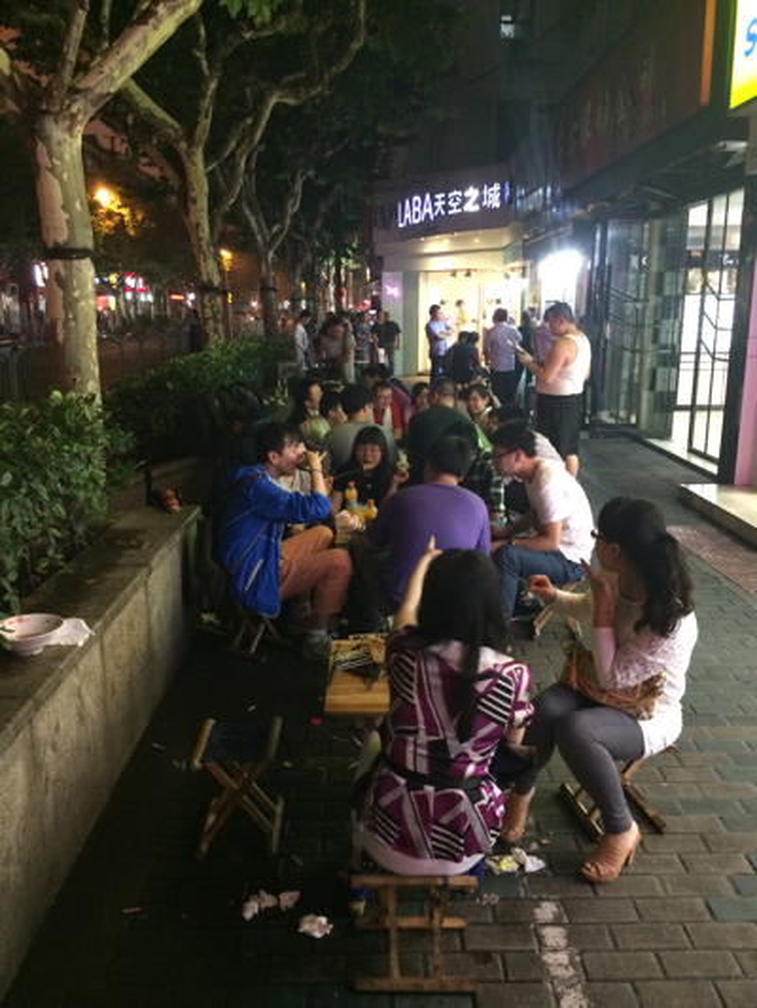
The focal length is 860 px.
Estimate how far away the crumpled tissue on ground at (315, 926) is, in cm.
327.9
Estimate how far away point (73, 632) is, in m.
3.709
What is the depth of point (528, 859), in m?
3.656
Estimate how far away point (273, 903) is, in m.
3.424
